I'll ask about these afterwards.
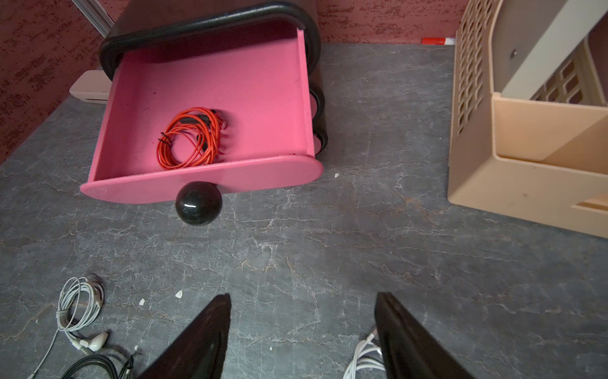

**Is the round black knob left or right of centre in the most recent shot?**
left

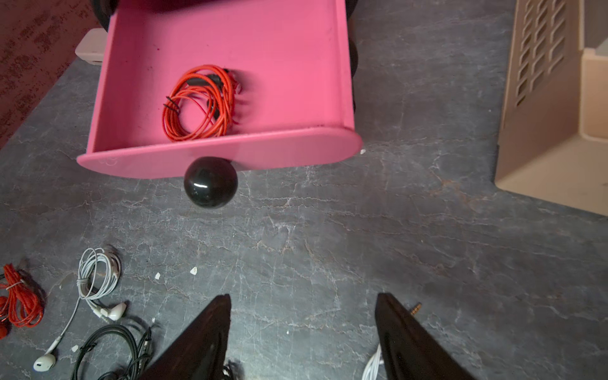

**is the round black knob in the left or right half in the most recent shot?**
left

